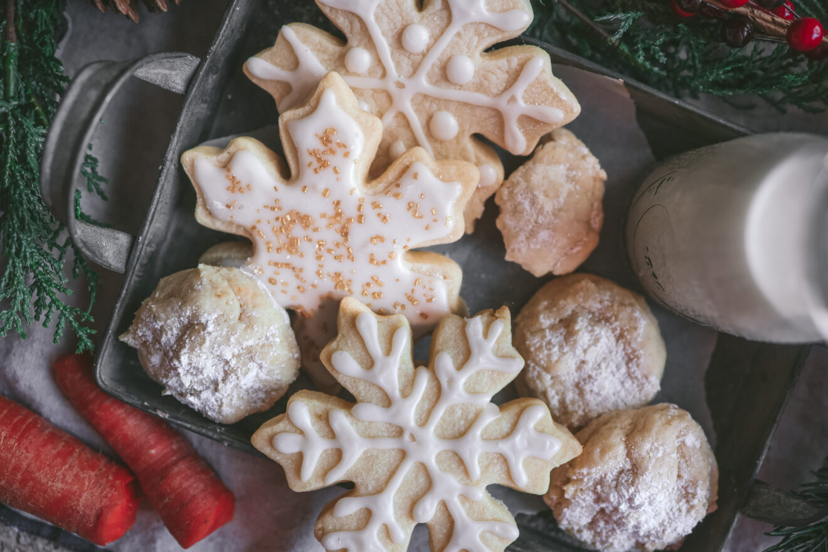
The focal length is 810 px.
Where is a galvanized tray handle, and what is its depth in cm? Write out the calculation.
Location: (80, 135)
Opposite edges: (69, 233), (127, 62)
Size in pixels = sqrt((127 - 69)**2 + (233 - 62)**2) = 181 px
True size ~ 4.9 cm
Depth = focal length * true size / size in pixels = 810 * 4.9 / 181 = 21.9 cm
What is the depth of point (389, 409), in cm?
24.6
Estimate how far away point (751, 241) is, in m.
0.21
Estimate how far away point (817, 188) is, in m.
0.21
